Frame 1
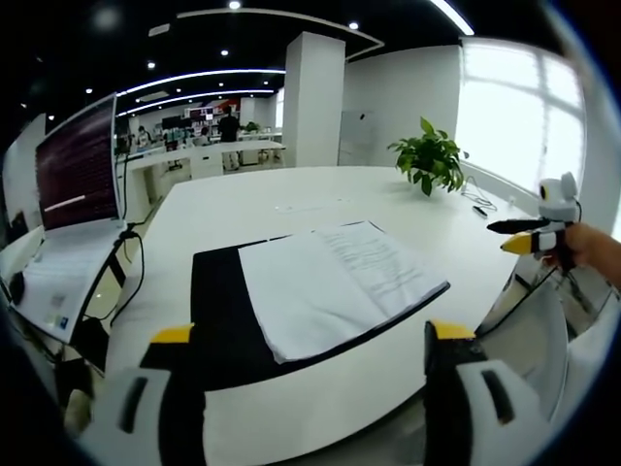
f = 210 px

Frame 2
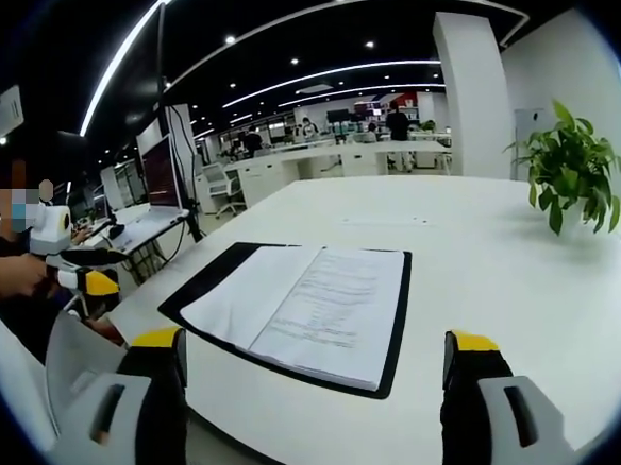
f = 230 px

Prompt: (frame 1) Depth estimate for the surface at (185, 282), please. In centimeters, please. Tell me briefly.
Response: 33.9 cm from the camera.

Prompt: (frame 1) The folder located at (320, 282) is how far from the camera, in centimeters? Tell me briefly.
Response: About 36.4 cm.

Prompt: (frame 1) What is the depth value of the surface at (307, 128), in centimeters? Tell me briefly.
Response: It's roughly 269.9 cm from the lens.

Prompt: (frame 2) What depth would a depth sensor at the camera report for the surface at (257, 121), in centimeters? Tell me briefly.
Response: 569.7 cm, roughly.

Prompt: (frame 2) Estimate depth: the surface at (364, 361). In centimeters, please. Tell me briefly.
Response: That's 23.5 cm.

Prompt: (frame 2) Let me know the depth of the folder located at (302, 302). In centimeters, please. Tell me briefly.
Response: The camera is 36.0 cm from the folder located at (302, 302).

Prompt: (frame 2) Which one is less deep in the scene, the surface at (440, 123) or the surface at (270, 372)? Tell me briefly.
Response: The surface at (270, 372), I think.

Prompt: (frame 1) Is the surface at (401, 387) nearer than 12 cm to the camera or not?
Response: No

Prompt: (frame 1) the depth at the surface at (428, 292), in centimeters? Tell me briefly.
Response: Somewhere near 33.3 cm.

